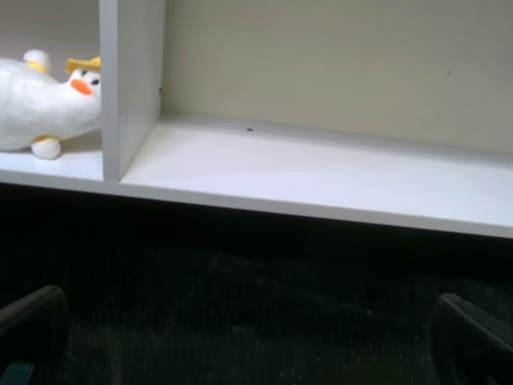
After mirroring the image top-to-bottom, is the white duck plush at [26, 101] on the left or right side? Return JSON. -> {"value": "left"}
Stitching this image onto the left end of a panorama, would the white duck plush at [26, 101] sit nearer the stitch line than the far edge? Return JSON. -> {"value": "no"}
